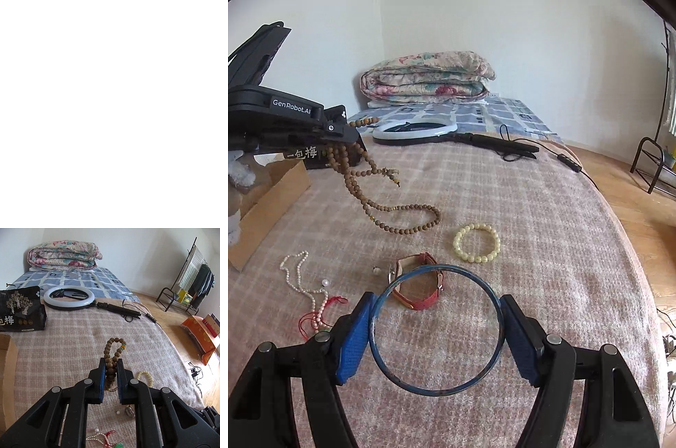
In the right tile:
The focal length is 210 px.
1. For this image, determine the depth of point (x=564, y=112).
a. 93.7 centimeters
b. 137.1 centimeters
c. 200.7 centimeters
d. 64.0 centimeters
b
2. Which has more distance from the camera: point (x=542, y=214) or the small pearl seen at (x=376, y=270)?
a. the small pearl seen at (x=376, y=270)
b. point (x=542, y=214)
b
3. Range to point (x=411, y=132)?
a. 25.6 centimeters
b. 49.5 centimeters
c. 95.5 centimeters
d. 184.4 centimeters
b
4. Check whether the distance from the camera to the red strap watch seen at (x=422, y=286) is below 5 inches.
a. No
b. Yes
a
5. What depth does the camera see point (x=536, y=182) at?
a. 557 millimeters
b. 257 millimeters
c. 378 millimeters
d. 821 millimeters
c
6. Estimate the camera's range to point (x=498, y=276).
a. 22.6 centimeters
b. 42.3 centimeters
a
